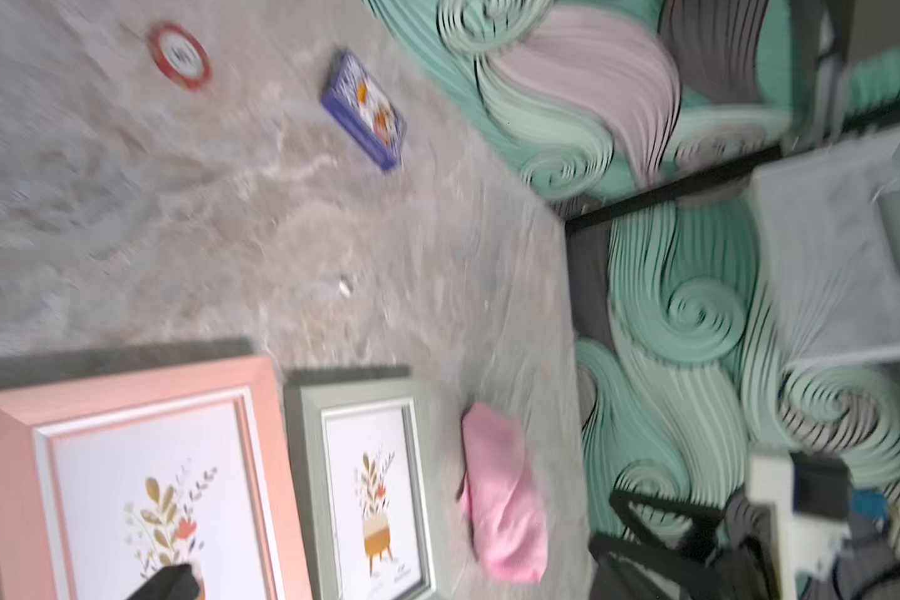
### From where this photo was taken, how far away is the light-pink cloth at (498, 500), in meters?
0.437 m

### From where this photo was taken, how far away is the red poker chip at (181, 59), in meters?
0.283 m

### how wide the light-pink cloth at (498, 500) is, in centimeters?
8.5 cm

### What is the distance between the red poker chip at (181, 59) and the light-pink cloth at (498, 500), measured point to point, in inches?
17.5 in

